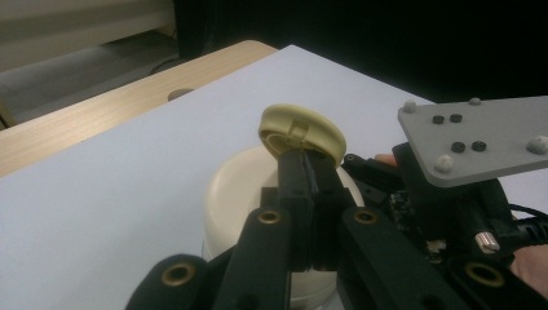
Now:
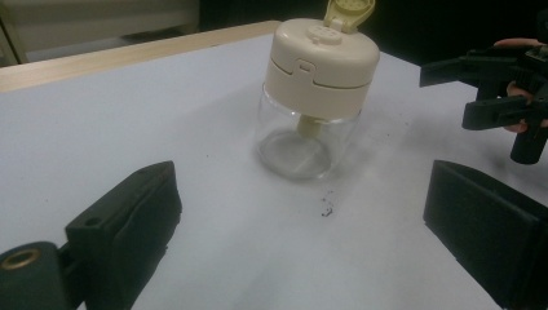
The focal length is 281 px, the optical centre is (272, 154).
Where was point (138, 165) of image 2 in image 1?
out of view
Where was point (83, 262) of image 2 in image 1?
on the gripper
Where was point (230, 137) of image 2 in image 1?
hidden
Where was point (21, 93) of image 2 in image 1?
out of view
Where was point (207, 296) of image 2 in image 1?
out of view
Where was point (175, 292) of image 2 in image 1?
out of view
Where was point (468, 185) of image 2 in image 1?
on the gripper
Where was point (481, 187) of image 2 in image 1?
on the gripper
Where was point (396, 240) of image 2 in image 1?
out of view
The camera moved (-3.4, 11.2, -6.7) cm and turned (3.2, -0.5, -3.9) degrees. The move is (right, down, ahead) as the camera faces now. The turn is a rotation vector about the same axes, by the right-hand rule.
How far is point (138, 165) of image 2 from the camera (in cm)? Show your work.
Match in image 1: out of view, so can't triangulate
Depth by eye ≈ 22.9 cm
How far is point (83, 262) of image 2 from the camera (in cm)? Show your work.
Match in image 1: it moves with the camera, so can't triangulate
Depth by eye ≈ 5.8 cm
